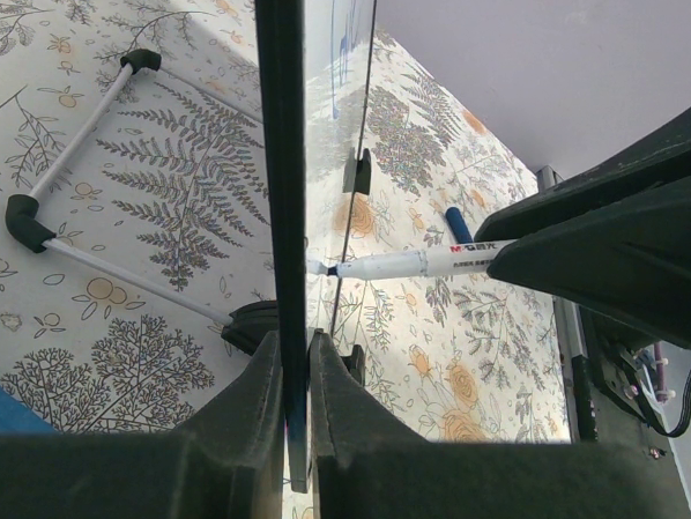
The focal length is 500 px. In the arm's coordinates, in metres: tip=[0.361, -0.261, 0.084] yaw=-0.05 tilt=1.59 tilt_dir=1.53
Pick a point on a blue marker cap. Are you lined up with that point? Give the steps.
Blue marker cap: at (455, 219)
Going straight down, the gripper lands at: (193, 431)
Error right in the image ≈ 0.206 m
Error up in the image ≈ 0.244 m
Image right, in the arm's axes = (cos(yaw), sin(yaw)) = (cos(-0.05), sin(-0.05)) = (0.999, -0.050)
Image up, in the arm's axes = (-sin(yaw), cos(yaw)) = (0.050, 0.999)
Move = error right × image right + error up × image up = 0.206 × (0.999, -0.050) + 0.244 × (0.050, 0.999) = (0.218, 0.233) m
Target = tip + move = (0.361, -0.261) + (0.218, 0.233) = (0.579, -0.028) m
Length of the move = √(0.218² + 0.233²) = 0.319 m
Lined up (within 0.02 m)? 0.319 ≥ 0.02, so no
